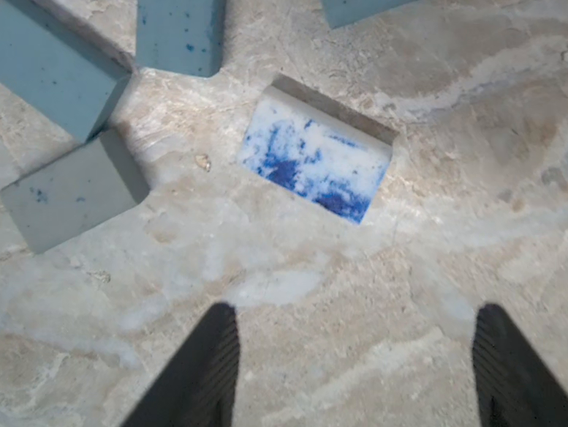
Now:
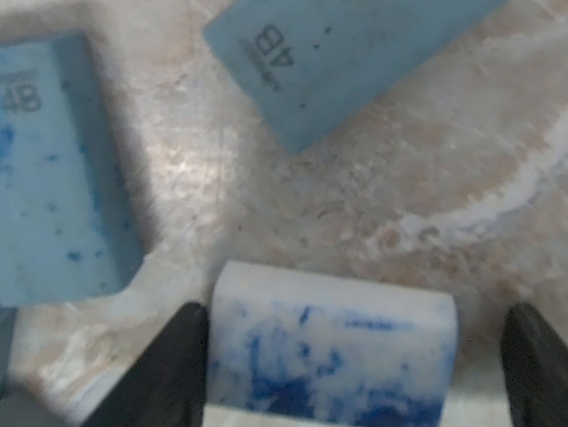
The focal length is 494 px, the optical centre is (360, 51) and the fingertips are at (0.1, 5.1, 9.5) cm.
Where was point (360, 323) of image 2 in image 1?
[338, 138]
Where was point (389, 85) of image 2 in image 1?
[393, 8]
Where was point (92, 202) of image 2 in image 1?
[210, 20]
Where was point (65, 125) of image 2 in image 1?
out of view
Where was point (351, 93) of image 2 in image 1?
[372, 4]
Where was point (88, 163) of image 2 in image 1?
out of view
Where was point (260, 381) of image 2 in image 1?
[270, 155]
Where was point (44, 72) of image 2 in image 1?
out of view
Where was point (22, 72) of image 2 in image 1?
out of view
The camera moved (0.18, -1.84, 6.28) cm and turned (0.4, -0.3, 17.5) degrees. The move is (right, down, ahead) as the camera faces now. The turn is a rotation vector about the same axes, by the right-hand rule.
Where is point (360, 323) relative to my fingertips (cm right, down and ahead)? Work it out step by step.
Match in image 1: (338, 138)
Lens distortion: small
Without the rotation = (338, 138) rotated by (-0.4, 0.3, -17.5) degrees = (368, 144)
Parallax in y = 144 - 323 = -179 px
Pixels from centre = 144 - 51 = 93 px
Depth = (focal length * move down - pixels from centre * move ahead) / parallax = (494 * (-1.84) - 93 * 6.28) / (-179) = (-908.96 - 584.04) / (-179) = -1493 / (-179) = 8.3 cm
Right of the camera: about 0.0 cm
Down from the camera: about 4.3 cm
Offset = (right, down, depth) - fingertips = (0.0, 4.3, 8.3) - (0.1, 5.1, 9.5) = (-0.1, -0.8, -1.2) cm
Between the fingers? maybe
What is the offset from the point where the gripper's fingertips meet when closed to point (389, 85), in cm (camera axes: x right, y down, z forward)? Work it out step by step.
Match in image 1: (393, 8)
Lens distortion: small, but non-square pixels can throw off triangulation
Depth by eye: about 7.9 cm
Right of the camera = (x - centre x) * depth / focal length = (389 - 360) * 7.9 / 494 = 0.5 cm
Down from the camera = (y - centre y) * depth / focal length = (85 - 51) * 7.9 / 494 = 0.5 cm
Offset = (right, down, depth) - fingertips = (0.5, 0.5, 7.9) - (0.1, 5.1, 9.5) = (0.4, -4.6, -1.6) cm
Between the fingers? no
